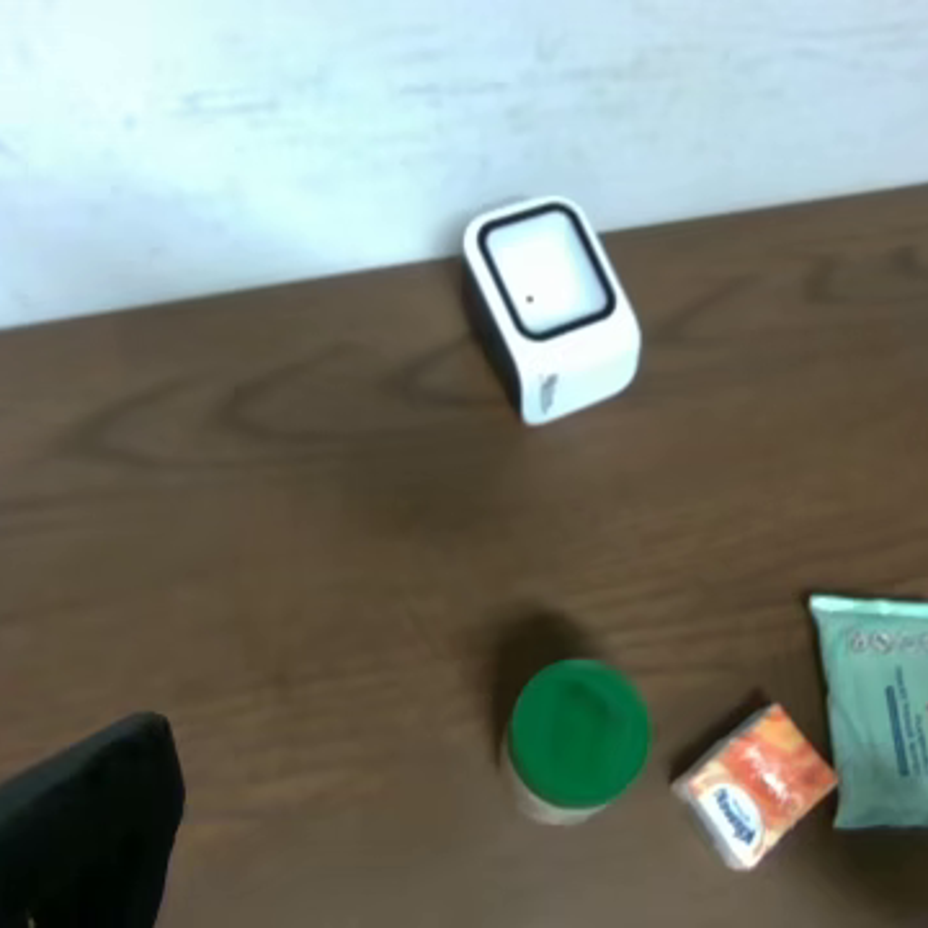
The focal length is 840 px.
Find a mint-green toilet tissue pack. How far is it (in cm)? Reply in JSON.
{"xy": [900, 759], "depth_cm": 45.9}
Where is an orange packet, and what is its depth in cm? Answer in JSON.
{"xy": [761, 777], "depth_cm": 44.3}
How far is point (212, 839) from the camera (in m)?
0.42
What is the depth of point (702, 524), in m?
0.55
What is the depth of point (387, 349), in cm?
58.3
